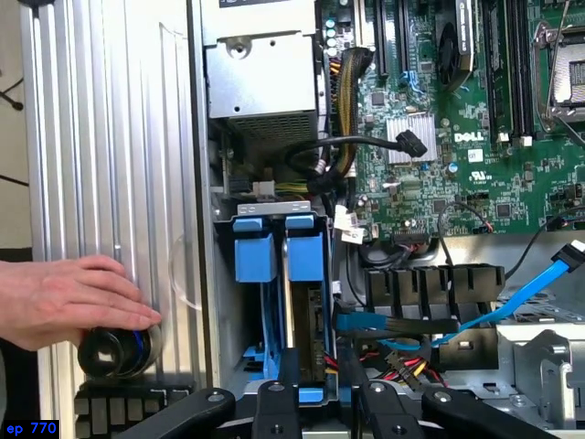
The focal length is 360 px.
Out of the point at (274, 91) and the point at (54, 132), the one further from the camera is the point at (54, 132).
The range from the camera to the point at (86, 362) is 0.34 meters.
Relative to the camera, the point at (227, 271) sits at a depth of 0.25 meters.
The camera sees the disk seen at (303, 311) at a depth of 0.22 meters.
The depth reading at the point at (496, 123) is 0.33 meters.
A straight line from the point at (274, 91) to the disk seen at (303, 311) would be 0.13 meters long.
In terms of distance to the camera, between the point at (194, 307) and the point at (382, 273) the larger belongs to the point at (194, 307).
